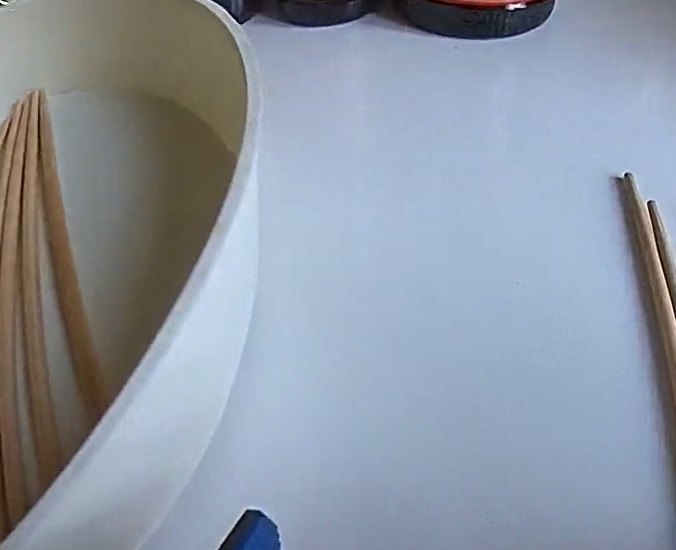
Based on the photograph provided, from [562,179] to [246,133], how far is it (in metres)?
0.15

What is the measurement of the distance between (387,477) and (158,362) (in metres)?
0.09

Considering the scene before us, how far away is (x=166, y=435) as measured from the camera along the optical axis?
139 mm

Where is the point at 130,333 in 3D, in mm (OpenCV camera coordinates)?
(-71, 18, 199)

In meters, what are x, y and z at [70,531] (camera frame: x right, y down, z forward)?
(-0.060, 0.050, 0.113)

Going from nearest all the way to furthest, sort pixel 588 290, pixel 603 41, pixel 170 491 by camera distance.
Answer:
pixel 170 491
pixel 588 290
pixel 603 41

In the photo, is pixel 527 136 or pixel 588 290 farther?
pixel 527 136

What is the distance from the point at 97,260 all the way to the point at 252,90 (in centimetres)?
9.3

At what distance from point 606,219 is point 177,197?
0.577 ft

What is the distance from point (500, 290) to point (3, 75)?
275 mm

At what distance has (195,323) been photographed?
135mm

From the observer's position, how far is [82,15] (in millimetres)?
260

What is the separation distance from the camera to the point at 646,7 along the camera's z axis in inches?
14.05

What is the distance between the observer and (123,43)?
264 mm

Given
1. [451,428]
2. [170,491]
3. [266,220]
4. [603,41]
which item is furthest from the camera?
[603,41]

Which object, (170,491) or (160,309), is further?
(160,309)

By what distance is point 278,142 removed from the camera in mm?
285

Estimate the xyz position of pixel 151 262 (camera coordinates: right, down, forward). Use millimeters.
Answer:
(-69, -6, 217)

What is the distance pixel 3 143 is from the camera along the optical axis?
274 millimetres

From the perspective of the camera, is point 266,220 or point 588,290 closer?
point 588,290

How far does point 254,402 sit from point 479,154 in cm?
14.9

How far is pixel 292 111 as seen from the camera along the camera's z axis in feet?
0.98

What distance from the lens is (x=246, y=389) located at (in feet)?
0.68
